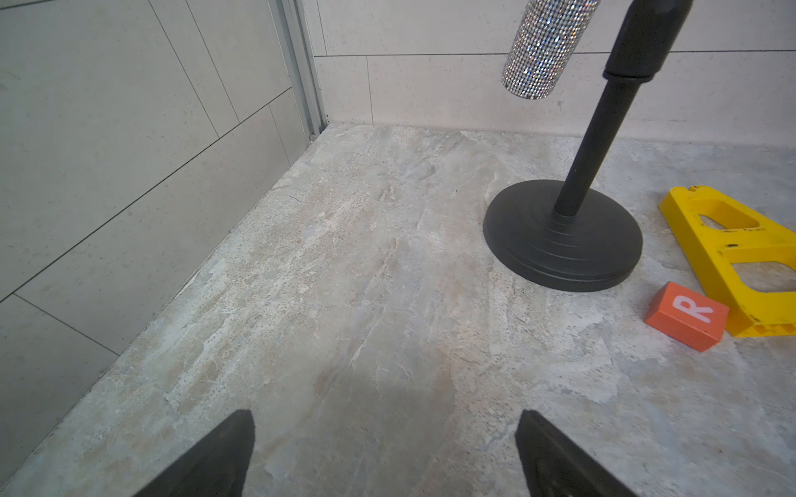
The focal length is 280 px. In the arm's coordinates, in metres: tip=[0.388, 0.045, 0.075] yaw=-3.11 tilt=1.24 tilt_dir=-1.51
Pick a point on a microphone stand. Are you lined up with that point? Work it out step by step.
Microphone stand: pixel (562, 234)
Where the gripper would land if lowered straight down: (395, 462)
Gap right in the image ~ 0.139 m
Gap up in the image ~ 0.140 m
Image right, in the arm's axes = (cos(yaw), sin(yaw)) = (cos(-3.11), sin(-3.11)) = (-1.000, -0.032)
Image up, in the arm's axes = (-sin(yaw), cos(yaw)) = (0.032, -1.000)
Move = gap right * image right + gap up * image up = 0.139 * (-1.000, -0.032) + 0.140 * (0.032, -1.000) = (-0.135, -0.144) m
Goal = tip + move = (0.388, 0.045) + (-0.135, -0.144) = (0.253, -0.099) m
Length of the move = sqrt((-0.135)**2 + (-0.144)**2) = 0.197 m
Lined up (within 0.02 m)? 0.197 >= 0.02, so no
